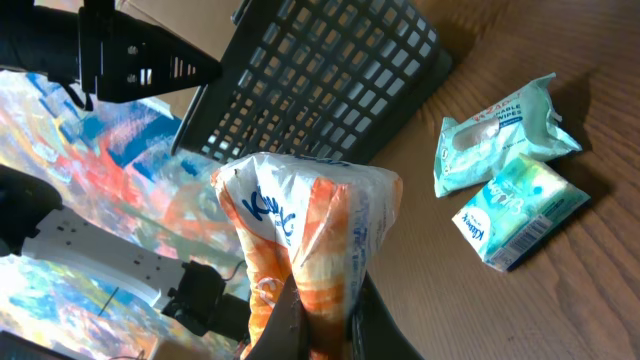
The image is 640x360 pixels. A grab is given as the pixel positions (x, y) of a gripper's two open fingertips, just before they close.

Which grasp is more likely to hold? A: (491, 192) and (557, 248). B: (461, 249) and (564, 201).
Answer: A

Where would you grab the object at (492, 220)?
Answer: [[483, 266], [574, 173]]

